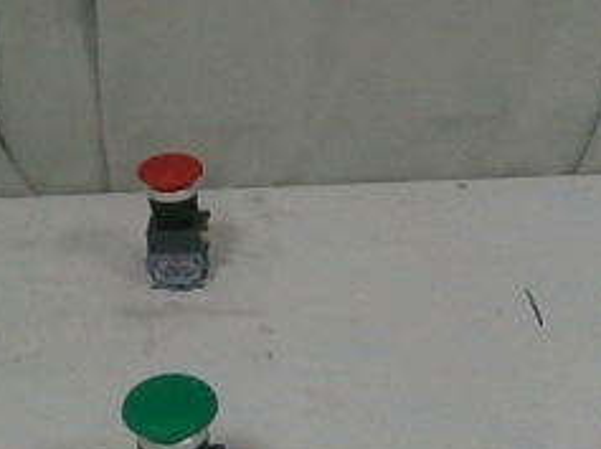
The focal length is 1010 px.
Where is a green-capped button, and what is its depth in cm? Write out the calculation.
Pixel: (171, 407)
Opposite edges: (131, 427), (210, 388)
Size in the image = √((210 − 131)² + (427 − 388)²) = 88 px
True size ≈ 3.5 cm
Distance from the camera = focal length × true size ÷ size in the image = 1010 × 3.5 ÷ 88 = 40.2 cm
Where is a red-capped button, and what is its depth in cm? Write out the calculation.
Pixel: (171, 171)
Opposite edges: (138, 173), (201, 173)
Size in the image = 201 − 138 = 63 px
True size ≈ 3.6 cm
Distance from the camera = focal length × true size ÷ size in the image = 1010 × 3.6 ÷ 63 = 57.7 cm
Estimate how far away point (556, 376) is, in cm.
53.1
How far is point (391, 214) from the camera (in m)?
0.683
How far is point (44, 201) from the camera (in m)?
0.710
